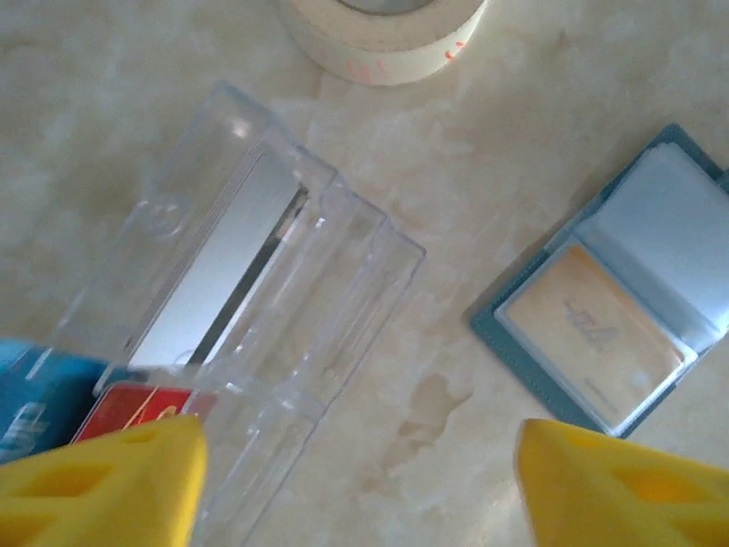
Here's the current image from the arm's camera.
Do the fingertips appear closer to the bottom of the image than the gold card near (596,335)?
Yes.

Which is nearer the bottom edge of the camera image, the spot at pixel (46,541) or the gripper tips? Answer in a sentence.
The spot at pixel (46,541) is nearer the bottom of the camera image than the gripper tips.

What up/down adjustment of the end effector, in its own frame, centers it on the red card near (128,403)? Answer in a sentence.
The TCP, moving up or down in the tool frame to center on the red card near (128,403), needs to go 1.6 in down.

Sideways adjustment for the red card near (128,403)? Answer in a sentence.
Seen from the wrist camera, the red card near (128,403) is offset from the fingertips by 3.3 in left.

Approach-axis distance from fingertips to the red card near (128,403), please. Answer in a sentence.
The axial distance from the jaws to the red card near (128,403) is 2.2 in.

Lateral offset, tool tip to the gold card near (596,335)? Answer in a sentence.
The lateral move that lines the hand up with the gold card near (596,335) is 4.9 in right.

